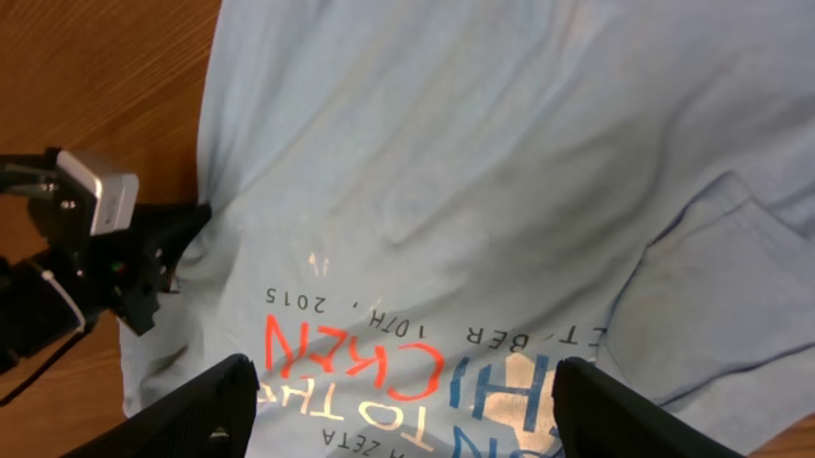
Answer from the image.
Question: tcp to the cloth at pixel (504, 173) along the approach axis, how far
(in mm) Just the number.
Answer: 202

Question: Would the gripper have to move left or right to meet the cloth?
Answer: right

